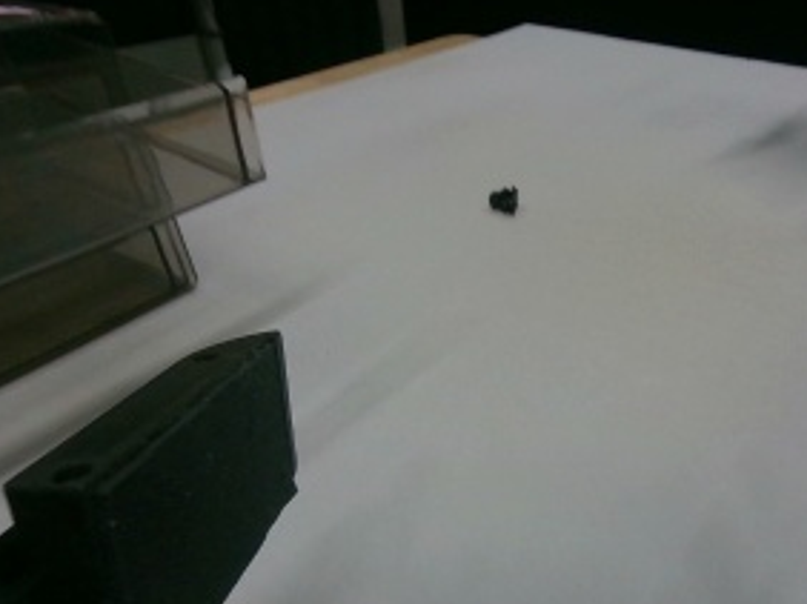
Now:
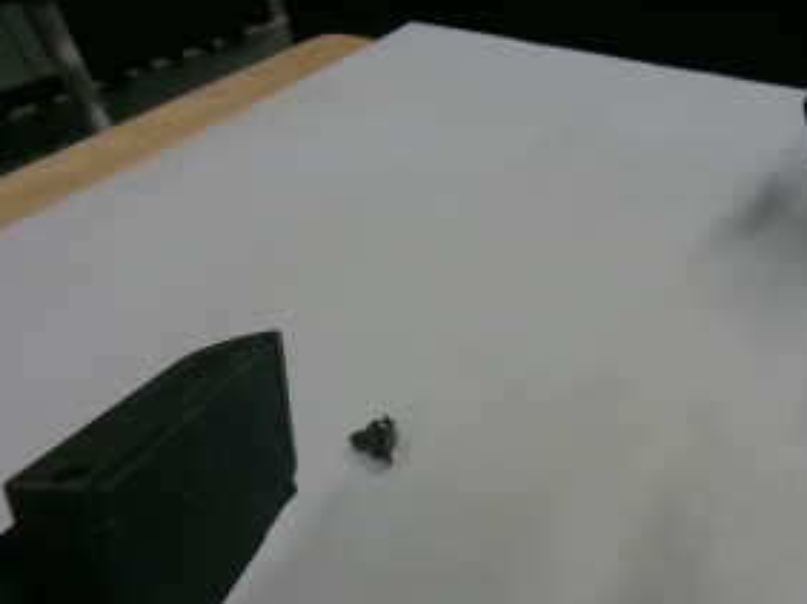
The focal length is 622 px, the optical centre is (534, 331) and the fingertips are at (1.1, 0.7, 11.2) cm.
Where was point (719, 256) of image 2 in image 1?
[742, 156]
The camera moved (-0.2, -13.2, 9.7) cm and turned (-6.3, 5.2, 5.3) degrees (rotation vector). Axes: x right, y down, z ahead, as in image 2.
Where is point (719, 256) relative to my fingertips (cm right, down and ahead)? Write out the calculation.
Same point in image 1: (742, 156)
Lens distortion: small
Without the rotation = (742, 156) rotated by (6.3, -5.2, -5.3) degrees = (667, 69)
Parallax in y = 69 − 256 = -187 px
Pixels from centre = 69 − 331 = -262 px
Depth = (focal length × move down − pixels from centre × move ahead) ÷ parallax = (622 × (-13.2) − (-262) × 9.7) ÷ (-187) = (-8210.4 − (-2541.4)) ÷ (-187) = -5669 ÷ (-187) = 30.3 cm
Right of the camera = (x − centre x) × depth ÷ focal length = (719 − 534) × 30.3 ÷ 622 = 9.0 cm
Down from the camera = (y − centre y) × depth ÷ focal length = (256 − 331) × 30.3 ÷ 622 = -3.7 cm
From the fingertips = (right, down, depth) − fingertips = (9.0, -3.7, 30.3) − (1.1, 0.7, 11.2) = (7.9, -4.4, 19.1) cm
Between the fingers? no
